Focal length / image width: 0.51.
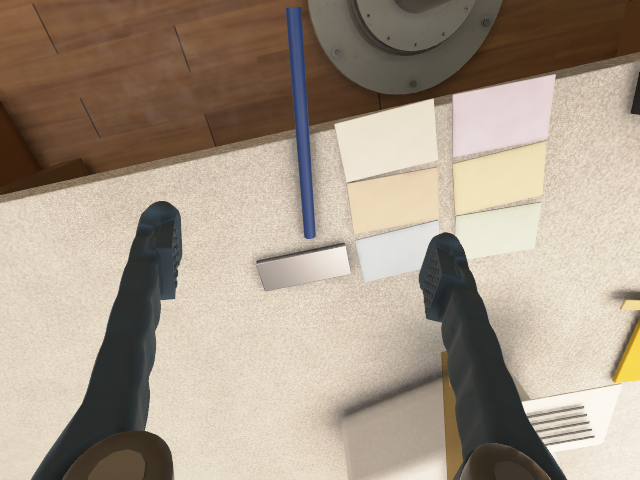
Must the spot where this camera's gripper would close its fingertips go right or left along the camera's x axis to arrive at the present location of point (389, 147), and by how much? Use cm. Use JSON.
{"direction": "right", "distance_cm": 9.3}

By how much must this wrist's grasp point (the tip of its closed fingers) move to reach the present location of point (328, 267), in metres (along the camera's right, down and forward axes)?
(0.019, 0.037, 0.306)

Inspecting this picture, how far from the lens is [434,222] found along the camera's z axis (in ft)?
1.536

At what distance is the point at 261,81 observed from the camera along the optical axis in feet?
3.359

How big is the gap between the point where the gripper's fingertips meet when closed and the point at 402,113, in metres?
0.289

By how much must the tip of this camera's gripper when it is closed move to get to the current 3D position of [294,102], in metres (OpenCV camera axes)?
(-0.022, -0.156, 0.201)

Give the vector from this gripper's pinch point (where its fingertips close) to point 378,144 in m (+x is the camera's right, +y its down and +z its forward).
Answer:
(0.079, -0.120, 0.237)

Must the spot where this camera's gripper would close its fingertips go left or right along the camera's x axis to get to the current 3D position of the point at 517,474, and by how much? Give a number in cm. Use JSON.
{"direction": "right", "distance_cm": 4.7}

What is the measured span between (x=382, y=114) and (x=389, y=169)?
6.8cm

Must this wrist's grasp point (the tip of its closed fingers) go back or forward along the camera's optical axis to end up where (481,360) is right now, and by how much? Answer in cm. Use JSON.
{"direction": "back", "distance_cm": 7.3}

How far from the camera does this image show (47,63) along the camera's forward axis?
38.25 inches

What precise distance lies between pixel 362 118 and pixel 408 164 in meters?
0.084

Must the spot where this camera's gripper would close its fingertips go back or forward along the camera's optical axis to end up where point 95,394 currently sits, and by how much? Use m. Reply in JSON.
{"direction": "back", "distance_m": 0.102}

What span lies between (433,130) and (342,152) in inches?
4.47

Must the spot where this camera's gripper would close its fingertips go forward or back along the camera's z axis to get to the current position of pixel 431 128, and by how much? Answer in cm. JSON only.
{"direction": "forward", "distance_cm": 23.2}

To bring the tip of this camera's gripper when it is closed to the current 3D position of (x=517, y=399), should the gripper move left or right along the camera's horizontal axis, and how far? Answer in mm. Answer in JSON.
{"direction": "right", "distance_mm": 60}

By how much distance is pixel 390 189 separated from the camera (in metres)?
0.442

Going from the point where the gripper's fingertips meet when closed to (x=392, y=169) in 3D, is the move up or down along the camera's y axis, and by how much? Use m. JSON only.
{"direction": "up", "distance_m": 0.092}

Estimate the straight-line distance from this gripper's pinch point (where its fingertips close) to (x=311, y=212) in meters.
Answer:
0.264

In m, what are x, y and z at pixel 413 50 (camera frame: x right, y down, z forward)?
(0.246, -0.499, 0.884)
